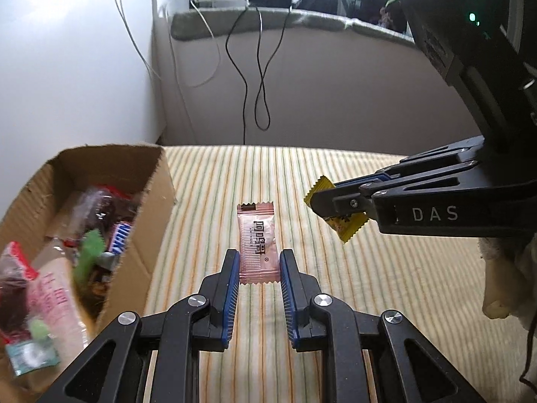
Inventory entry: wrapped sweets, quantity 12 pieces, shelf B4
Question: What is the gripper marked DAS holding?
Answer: A small yellow packet

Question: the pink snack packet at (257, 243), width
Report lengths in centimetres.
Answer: approximately 2.0 cm

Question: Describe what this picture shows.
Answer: Two black grippers reach over a table with a striped cloth, with small wrapped packets and an open box of more packets on the left.

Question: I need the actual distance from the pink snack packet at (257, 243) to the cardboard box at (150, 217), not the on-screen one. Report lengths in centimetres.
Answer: approximately 9.1 cm

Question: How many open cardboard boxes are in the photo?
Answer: There is one open cardboard box.

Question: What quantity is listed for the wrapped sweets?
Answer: 12 pieces

